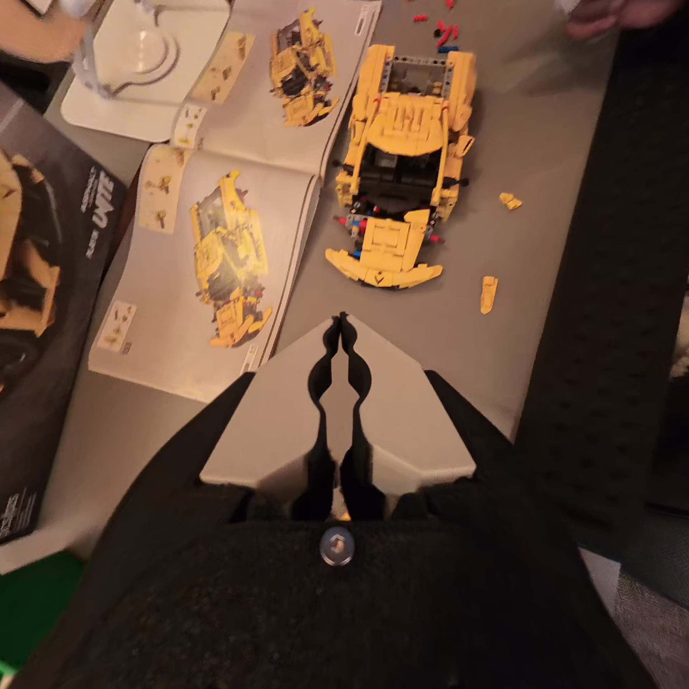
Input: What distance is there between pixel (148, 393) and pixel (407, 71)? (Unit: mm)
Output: 440 mm
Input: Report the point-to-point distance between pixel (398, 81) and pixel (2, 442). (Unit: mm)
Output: 526 mm
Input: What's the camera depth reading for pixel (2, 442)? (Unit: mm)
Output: 254 mm
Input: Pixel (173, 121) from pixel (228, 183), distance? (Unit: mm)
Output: 123 mm
